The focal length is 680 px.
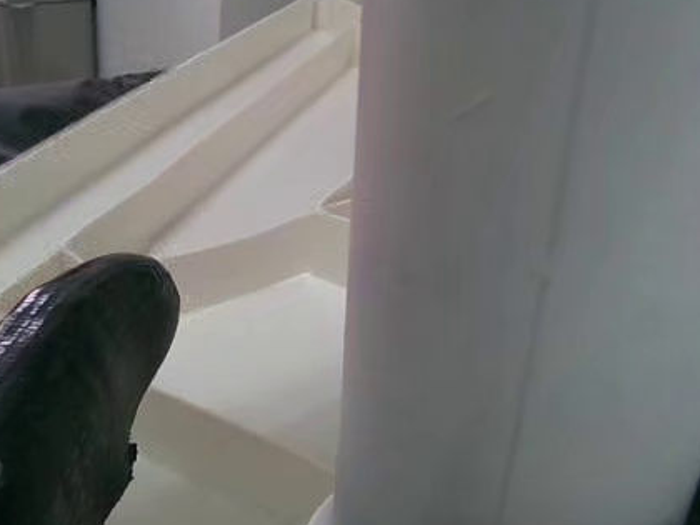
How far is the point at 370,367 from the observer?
0.221 ft

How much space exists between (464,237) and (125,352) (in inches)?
1.79

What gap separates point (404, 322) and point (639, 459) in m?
0.024

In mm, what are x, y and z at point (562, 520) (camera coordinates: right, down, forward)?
(19, 24, 65)

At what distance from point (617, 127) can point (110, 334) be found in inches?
2.29

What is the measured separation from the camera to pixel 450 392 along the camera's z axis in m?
0.062

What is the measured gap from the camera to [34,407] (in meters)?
0.064

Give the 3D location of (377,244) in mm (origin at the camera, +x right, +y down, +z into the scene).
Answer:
(2, -2, 63)

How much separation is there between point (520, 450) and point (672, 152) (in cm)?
2.8

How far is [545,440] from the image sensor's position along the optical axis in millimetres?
61

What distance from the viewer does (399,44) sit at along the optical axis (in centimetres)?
5.5

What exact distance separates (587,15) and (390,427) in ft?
0.134

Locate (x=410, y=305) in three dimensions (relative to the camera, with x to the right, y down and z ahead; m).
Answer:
(0.005, 0.004, 0.061)

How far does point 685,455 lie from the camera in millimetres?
67

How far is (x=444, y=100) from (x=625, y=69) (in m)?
0.013

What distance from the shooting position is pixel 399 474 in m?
0.068

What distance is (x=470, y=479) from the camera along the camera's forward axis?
6.4 centimetres

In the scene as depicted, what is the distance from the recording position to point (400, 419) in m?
0.066
